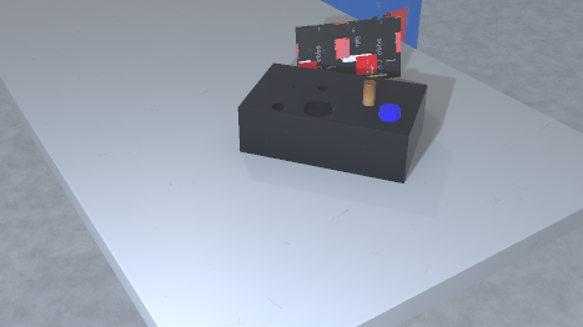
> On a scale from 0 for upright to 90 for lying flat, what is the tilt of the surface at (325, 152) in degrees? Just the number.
0
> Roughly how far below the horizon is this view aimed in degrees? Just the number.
35
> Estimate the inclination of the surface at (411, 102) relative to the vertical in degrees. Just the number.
90
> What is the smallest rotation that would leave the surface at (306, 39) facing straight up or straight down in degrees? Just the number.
77
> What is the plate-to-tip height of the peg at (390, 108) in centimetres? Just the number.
1
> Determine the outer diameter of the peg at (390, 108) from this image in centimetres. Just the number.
2
